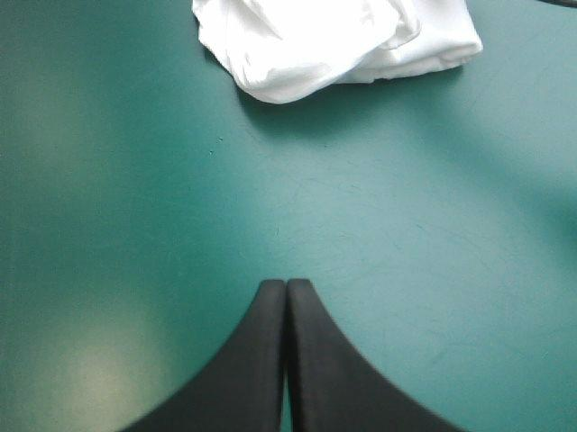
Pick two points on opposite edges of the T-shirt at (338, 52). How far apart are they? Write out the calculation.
Actual size ≈ 22.9 cm
Edge pixels: (211, 52), (480, 52)
Apparent size = 480 - 211 = 269 px
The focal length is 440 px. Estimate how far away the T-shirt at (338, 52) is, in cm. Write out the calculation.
Depth = focal length × actual size / apparent size = 440 × 22.9 / 269 = 37.5 cm
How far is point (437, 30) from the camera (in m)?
0.387
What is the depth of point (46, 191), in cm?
36.6
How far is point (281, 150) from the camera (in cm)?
37.2
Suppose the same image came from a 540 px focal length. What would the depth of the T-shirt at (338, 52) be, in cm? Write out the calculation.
Depth = focal length × actual size / apparent size = 540 × 22.9 / 269 = 46.0 cm
